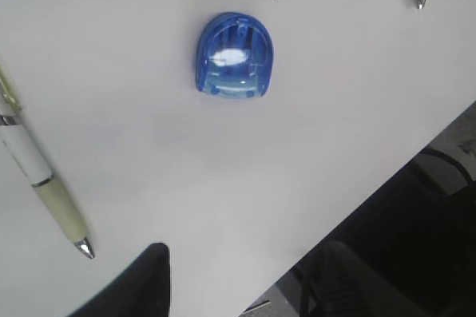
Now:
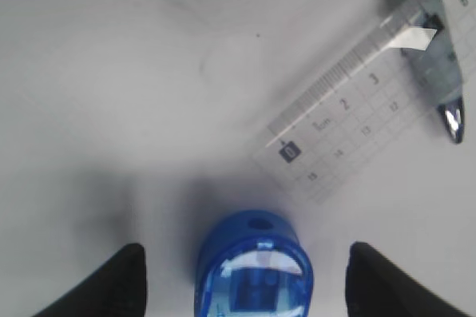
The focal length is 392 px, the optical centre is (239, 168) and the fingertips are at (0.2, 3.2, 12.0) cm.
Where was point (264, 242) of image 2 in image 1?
[242, 20]
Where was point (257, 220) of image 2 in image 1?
[236, 13]
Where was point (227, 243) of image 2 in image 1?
[217, 24]
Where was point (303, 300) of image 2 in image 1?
[266, 72]
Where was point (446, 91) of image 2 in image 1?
out of view
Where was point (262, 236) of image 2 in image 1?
[240, 17]
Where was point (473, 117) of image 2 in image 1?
out of view
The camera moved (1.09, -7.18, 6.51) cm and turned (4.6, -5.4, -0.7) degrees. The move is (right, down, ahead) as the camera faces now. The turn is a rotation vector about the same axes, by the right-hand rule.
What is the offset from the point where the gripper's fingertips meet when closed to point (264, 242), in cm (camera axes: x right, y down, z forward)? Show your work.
Match in image 1: (242, 20)
Lens distortion: small
Without the rotation = (242, 20) rotated by (-4.6, 5.4, 0.7) degrees = (280, 55)
Disparity in y = 55 - 242 = -187 px
Pixels from centre = 55 - 168 = -113 px
Depth = (focal length × move down - pixels from centre × move ahead) / disparity = (392 × (-7.18) - (-113) × 6.51) / (-187) = (-2814.56 - (-735.63)) / (-187) = -2078.93 / (-187) = 11.1 cm
Right of the camera = (x - centre x) × depth / focal length = (264 - 239) × 11.1 / 392 = 0.7 cm
Down from the camera = (y - centre y) × depth / focal length = (242 - 168) × 11.1 / 392 = 2.1 cm
Offset = (right, down, depth) - fingertips = (0.7, 2.1, 11.1) - (0.2, 3.2, 12.0) = (0.5, -1.1, -0.9) cm
Between the fingers? maybe
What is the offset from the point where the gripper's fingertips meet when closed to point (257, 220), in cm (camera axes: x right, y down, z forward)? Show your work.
Match in image 1: (236, 13)
Lens distortion: small
Without the rotation = (236, 13) rotated by (-4.6, 5.4, 0.7) degrees = (274, 48)
Disparity in y = 48 - 220 = -172 px
Pixels from centre = 48 - 168 = -120 px
Depth = (focal length × move down - pixels from centre × move ahead) / disparity = (392 × (-7.18) - (-120) × 6.51) / (-172) = (-2814.56 - (-781.2)) / (-172) = -2033.36 / (-172) = 11.8 cm
Right of the camera = (x - centre x) × depth / focal length = (257 - 239) × 11.8 / 392 = 0.5 cm
Down from the camera = (y - centre y) × depth / focal length = (220 - 168) × 11.8 / 392 = 1.6 cm
Offset = (right, down, depth) - fingertips = (0.5, 1.6, 11.8) - (0.2, 3.2, 12.0) = (0.3, -1.6, -0.2) cm
Between the fingers? maybe
